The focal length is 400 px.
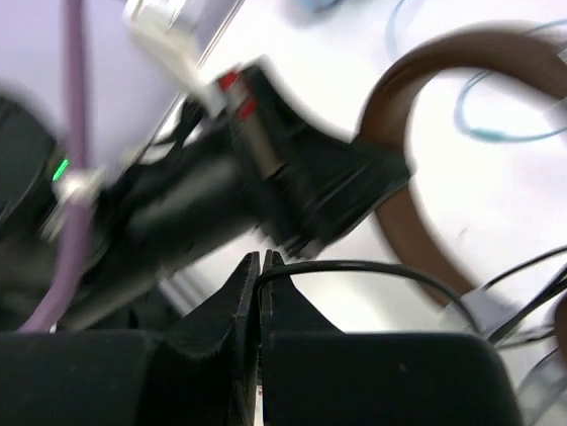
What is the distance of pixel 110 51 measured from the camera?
1.789ft

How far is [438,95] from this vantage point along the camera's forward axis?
1.261 feet

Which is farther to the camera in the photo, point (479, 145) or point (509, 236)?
point (479, 145)

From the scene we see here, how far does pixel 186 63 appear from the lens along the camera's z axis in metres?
0.16

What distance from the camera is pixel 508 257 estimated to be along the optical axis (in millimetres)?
316

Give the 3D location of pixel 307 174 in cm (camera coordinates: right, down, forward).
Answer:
(1.2, -1.9, 19.9)

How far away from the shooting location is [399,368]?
3.2cm

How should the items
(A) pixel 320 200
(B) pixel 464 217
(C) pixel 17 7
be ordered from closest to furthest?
(A) pixel 320 200 → (B) pixel 464 217 → (C) pixel 17 7

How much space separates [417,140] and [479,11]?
5.59 inches

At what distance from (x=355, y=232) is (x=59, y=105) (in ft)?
1.43

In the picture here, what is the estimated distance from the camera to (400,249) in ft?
0.80

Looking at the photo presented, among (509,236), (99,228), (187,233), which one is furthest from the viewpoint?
(509,236)

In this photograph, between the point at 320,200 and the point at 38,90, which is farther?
the point at 38,90

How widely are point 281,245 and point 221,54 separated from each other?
45.0 cm

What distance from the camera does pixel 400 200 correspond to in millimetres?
249

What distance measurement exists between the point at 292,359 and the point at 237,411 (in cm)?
3.5

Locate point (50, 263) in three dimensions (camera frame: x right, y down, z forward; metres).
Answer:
(-0.077, 0.017, 0.129)

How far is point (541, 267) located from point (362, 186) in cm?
18.3

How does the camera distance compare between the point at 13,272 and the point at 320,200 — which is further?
the point at 320,200

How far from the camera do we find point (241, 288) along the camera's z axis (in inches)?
4.10

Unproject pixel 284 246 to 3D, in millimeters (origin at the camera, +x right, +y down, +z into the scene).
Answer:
(0, 16, 194)

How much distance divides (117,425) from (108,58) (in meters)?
0.61

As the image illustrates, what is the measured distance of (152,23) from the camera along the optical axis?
6.14 inches
